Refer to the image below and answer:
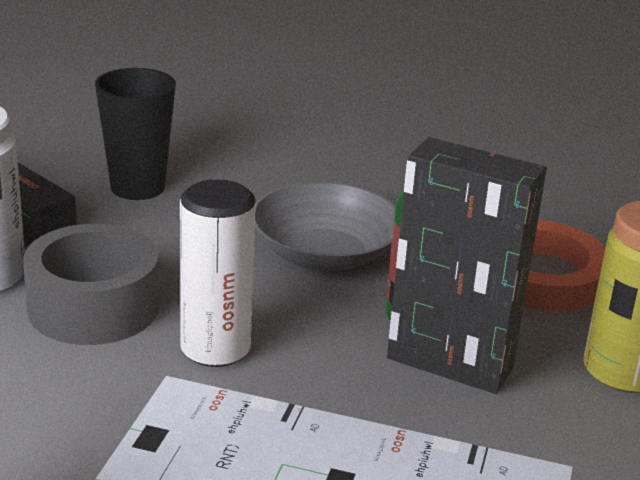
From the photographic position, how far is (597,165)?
1.23 metres

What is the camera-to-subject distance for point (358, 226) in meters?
1.07

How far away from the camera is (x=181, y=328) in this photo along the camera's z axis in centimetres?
89.3

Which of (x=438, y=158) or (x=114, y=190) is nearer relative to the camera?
(x=438, y=158)

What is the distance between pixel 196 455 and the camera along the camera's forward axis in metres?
0.81

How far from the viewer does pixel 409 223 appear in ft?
2.80

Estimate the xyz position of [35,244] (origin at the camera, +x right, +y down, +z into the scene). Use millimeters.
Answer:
(-223, 4, 939)

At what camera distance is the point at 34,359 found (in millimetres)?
889

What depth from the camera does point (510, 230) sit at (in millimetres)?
818

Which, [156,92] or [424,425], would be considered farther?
[156,92]

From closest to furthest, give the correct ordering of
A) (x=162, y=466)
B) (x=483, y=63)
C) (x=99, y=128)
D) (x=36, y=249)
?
(x=162, y=466) → (x=36, y=249) → (x=99, y=128) → (x=483, y=63)

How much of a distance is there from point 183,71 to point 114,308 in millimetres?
550

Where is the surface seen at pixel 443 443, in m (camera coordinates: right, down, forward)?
(0.086, 0.141, 0.831)

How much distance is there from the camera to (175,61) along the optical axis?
1.42 m

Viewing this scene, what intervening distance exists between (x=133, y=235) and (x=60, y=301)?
0.312 ft

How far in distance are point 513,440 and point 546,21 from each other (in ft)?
2.97

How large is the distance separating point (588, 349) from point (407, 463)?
0.604 ft
